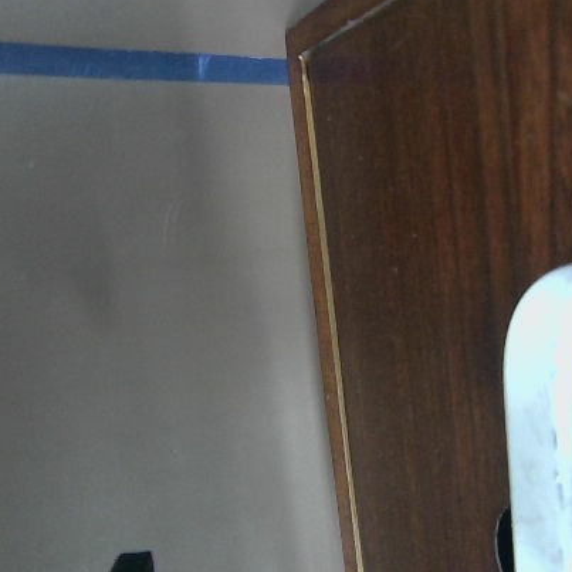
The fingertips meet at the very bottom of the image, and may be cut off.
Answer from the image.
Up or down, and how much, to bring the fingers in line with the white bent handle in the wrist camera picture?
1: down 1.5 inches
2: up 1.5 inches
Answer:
2
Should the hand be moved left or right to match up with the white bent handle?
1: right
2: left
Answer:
1
